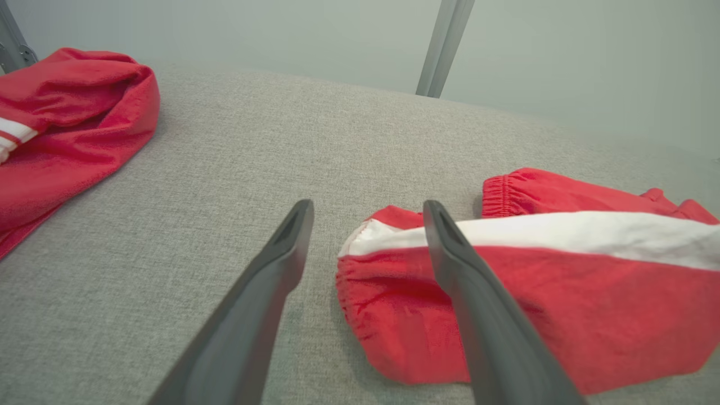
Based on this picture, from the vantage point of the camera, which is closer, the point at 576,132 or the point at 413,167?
the point at 413,167

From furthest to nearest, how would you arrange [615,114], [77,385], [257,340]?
[615,114]
[77,385]
[257,340]

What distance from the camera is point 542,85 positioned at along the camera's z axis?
676mm

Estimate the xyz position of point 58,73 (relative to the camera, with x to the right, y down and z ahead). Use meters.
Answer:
(-0.197, -0.080, 0.168)

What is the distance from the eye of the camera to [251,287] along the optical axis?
69 millimetres

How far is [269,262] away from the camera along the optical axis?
0.249 ft

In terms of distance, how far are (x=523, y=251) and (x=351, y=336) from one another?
91mm

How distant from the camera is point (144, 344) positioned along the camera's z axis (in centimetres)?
12.3

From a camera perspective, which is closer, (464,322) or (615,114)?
(464,322)

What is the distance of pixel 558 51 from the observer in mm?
622

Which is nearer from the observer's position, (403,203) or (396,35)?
(403,203)

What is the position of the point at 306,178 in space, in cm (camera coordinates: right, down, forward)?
(-4.0, -1.2, 21.0)

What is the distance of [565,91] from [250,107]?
2.535 feet

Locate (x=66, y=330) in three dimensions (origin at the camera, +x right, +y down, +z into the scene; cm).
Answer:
(-13.8, 6.4, 12.1)

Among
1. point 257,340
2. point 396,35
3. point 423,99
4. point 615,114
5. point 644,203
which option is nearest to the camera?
point 257,340

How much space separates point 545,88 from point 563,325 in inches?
30.09

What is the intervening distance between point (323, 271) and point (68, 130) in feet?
0.663

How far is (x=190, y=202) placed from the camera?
17.9 centimetres

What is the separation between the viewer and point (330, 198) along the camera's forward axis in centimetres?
19.9

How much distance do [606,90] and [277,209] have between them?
885 mm

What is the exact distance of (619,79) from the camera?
654 mm

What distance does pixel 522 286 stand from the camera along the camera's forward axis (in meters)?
0.103

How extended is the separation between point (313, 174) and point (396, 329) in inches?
5.29
